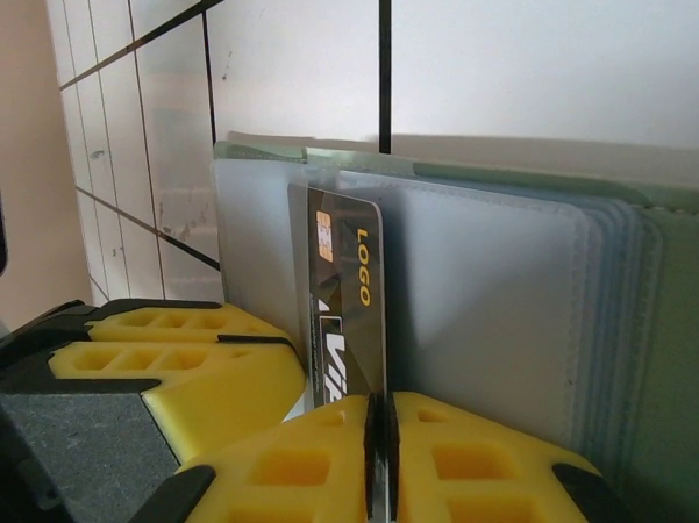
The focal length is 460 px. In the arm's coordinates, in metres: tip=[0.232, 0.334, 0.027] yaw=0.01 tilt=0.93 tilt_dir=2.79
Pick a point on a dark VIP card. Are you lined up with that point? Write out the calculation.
Dark VIP card: at (344, 226)
Where the gripper would land, going straight down: (384, 417)
Error right in the picture: about -0.014 m
Error up in the picture: about 0.038 m
Picture right, in the arm's axes = (cos(yaw), sin(yaw)) = (cos(0.01), sin(0.01)) = (1.000, 0.010)
Picture up, in the arm's axes = (-sin(yaw), cos(yaw)) = (-0.010, 1.000)
Move = error right * picture right + error up * picture up = -0.014 * (1.000, 0.010) + 0.038 * (-0.010, 1.000) = (-0.014, 0.038) m
New position = tip + move = (0.232, 0.334) + (-0.014, 0.038) = (0.218, 0.372) m
Distance to move = sqrt((-0.014)^2 + 0.038^2) = 0.040 m
Lined up (within 0.02 m)? 0.040 >= 0.02, so no
